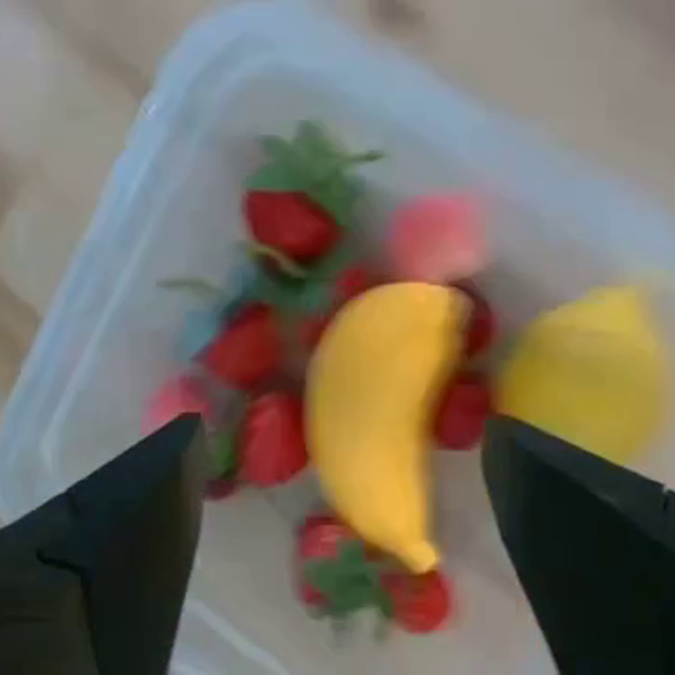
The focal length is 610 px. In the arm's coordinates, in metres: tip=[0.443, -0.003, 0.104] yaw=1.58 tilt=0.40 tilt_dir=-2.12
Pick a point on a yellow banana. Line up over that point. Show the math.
Yellow banana: pixel (375, 413)
Where the gripper would land: (427, 365)
Error right in the picture ≈ -0.013 m
Error up in the picture ≈ -0.014 m
Picture right, in the arm's axes = (cos(yaw), sin(yaw)) = (cos(1.58), sin(1.58)) = (-0.009, 1.000)
Picture up, in the arm's axes = (-sin(yaw), cos(yaw)) = (-1.000, -0.009)
Move = error right × picture right + error up × picture up = -0.013 × (-0.009, 1.000) + (-0.014) × (-1.000, -0.009) = (0.014, -0.013) m
Target = tip + move = (0.443, -0.003) + (0.014, -0.013) = (0.457, -0.016) m
Distance to move = √(0.014² + (-0.013)²) = 0.019 m
Lined up before the move (within 0.02 m)? 0.019 < 0.02, so yes
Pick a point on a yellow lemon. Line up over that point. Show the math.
Yellow lemon: pixel (587, 375)
Where the gripper would land: (427, 365)
Error right in the picture ≈ 0.045 m
Error up in the picture ≈ -0.001 m
Picture right, in the arm's axes = (cos(yaw), sin(yaw)) = (cos(1.58), sin(1.58)) = (-0.009, 1.000)
Picture up, in the arm's axes = (-sin(yaw), cos(yaw)) = (-1.000, -0.009)
Move = error right × picture right + error up × picture up = 0.045 × (-0.009, 1.000) + (-0.001) × (-1.000, -0.009) = (0.001, 0.045) m
Target = tip + move = (0.443, -0.003) + (0.001, 0.045) = (0.444, 0.042) m
Distance to move = √(0.001² + 0.045²) = 0.045 m
Lined up before the move (within 0.02 m)? 0.045 ≥ 0.02, so no
